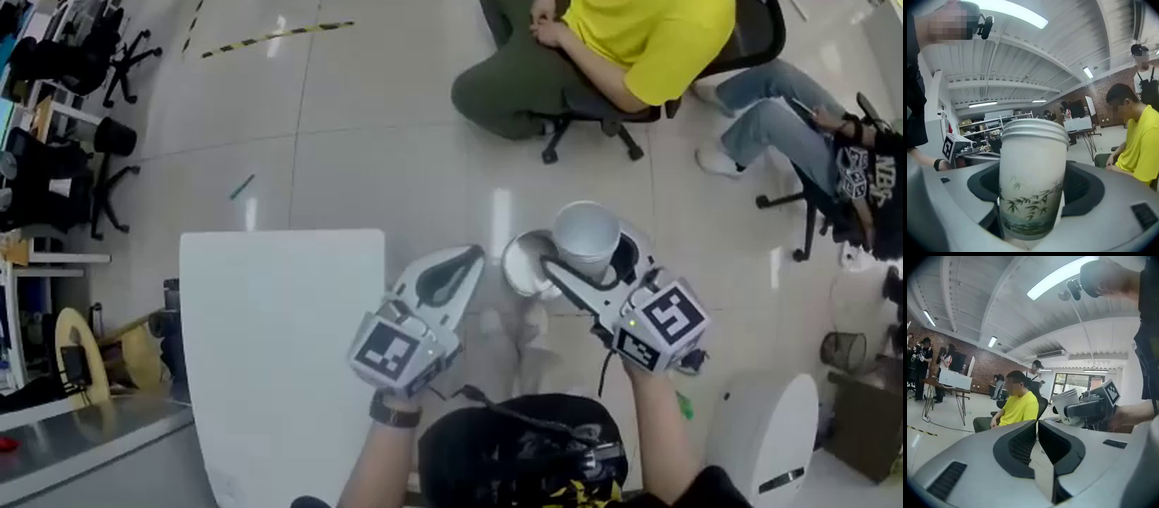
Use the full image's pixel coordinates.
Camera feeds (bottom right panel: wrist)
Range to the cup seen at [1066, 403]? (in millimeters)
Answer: Roughly 170 mm.
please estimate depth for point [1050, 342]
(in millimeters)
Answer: Its depth is about 2804 mm.
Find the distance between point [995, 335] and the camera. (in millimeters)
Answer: About 3000 mm.
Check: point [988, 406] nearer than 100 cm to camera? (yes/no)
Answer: No.
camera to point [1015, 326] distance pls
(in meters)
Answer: Approximately 2.256 m.
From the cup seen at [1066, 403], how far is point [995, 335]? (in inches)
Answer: That's roughly 158.8 in.
